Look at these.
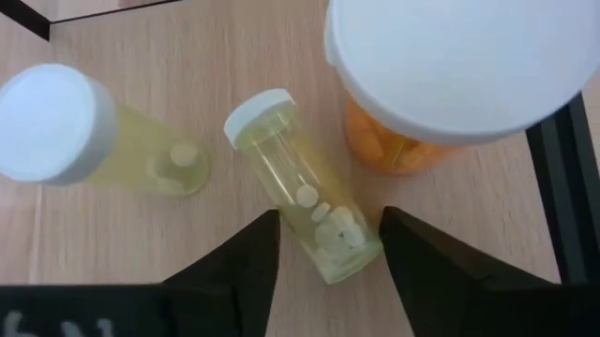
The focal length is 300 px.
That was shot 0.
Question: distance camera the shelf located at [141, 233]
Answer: 4.5 in, roughly.

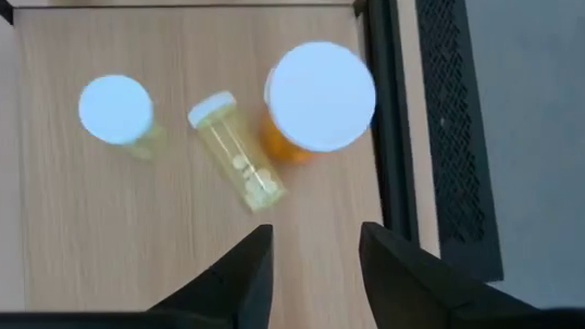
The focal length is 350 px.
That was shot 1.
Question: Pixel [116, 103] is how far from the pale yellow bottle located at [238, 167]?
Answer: ~3.2 in

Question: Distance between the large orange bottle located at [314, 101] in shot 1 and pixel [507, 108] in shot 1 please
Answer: Around 56.1 in.

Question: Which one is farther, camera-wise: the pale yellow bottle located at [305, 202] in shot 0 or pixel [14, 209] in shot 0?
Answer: Probably pixel [14, 209] in shot 0.

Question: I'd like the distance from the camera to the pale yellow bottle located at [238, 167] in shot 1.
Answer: 7.9 in or so.

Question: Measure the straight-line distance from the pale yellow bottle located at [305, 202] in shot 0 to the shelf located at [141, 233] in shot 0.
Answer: ~2.6 in

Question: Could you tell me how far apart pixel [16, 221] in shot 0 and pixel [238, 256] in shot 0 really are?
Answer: I get 4.6 in.

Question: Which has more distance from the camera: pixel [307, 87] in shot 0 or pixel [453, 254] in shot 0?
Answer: That's pixel [307, 87] in shot 0.

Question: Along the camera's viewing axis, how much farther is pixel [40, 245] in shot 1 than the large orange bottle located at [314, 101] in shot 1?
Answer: Around 1.2 in, I think.

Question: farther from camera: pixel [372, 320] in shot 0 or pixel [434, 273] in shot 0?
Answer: It's pixel [372, 320] in shot 0.

